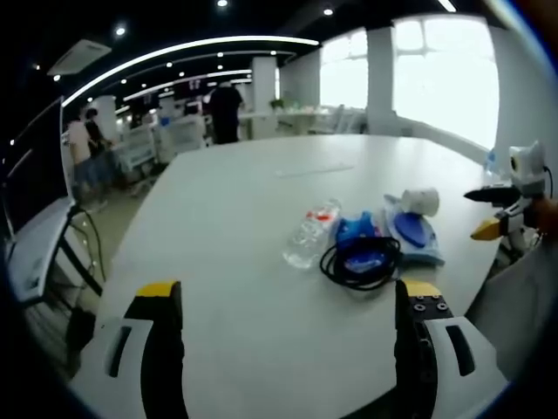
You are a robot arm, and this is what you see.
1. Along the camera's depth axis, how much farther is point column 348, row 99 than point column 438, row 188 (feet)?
about 9.0 ft
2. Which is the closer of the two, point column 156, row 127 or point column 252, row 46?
point column 156, row 127
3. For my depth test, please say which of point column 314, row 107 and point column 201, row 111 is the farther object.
point column 314, row 107
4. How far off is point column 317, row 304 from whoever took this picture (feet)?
about 0.7 ft
